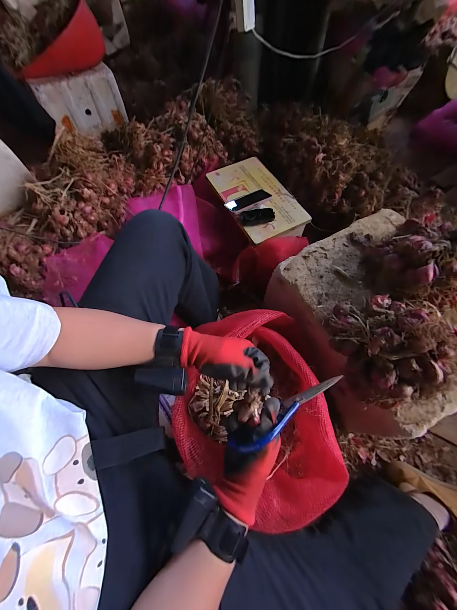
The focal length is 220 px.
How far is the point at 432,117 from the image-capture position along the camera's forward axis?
1.370 meters

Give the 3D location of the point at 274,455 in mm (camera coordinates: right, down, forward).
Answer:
(66, 212, 317)

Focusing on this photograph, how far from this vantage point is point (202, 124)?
37.24 inches

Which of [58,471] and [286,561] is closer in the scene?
[58,471]

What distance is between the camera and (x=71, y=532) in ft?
0.653

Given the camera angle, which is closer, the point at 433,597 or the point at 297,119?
the point at 433,597

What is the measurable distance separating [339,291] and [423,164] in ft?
4.814

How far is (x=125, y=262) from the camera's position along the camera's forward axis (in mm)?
373

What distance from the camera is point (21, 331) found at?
0.800ft

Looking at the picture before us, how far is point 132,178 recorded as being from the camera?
92.0 centimetres

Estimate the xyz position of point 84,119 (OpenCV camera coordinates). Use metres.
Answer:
(-0.783, -1.009, 1.217)

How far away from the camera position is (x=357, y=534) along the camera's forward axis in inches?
16.64

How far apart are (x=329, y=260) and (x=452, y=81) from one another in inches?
82.90

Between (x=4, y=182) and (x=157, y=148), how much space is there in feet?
2.267

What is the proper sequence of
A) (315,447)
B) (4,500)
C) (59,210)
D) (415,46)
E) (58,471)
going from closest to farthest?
(4,500), (58,471), (315,447), (59,210), (415,46)

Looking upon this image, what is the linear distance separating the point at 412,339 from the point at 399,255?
19.6 cm

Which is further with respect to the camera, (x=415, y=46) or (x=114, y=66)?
(x=114, y=66)

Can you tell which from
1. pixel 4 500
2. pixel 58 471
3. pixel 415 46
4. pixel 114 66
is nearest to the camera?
pixel 4 500

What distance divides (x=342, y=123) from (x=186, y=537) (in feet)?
4.269

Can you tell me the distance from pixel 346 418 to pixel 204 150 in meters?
1.150

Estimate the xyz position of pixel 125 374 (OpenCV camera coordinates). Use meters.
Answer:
(-0.153, 0.103, 0.335)

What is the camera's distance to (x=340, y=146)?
2.784ft

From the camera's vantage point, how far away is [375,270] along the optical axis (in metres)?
0.511
